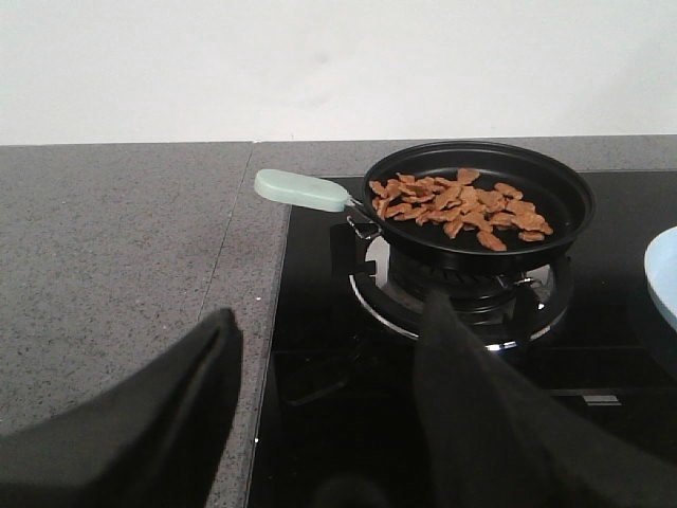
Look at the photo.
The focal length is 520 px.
the pan near x=563, y=198 camera range (cm): 40.3
est. length of the pale green handle near x=278, y=185 (cm): 6.4
the pale green handle near x=278, y=185 depth from viewpoint (cm): 33.9
distance between the pale green handle near x=278, y=185 and the pan near x=563, y=198 (cm): 22.2
